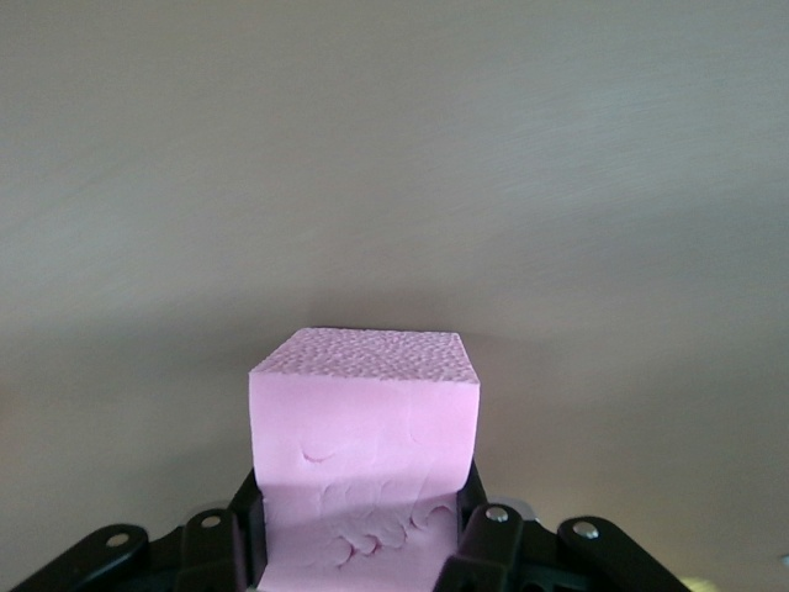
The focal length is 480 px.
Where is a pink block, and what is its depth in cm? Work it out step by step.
Position in the image: (363, 416)
Edge pixels: (254, 460), (471, 460)
Size in pixels = 471 - 254 = 217 px
True size ≈ 5.8 cm
Distance = focal length · true size / size in pixels = 480 · 5.8 / 217 = 12.8 cm
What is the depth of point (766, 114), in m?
0.17
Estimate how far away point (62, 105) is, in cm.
17.7
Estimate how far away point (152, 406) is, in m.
0.19
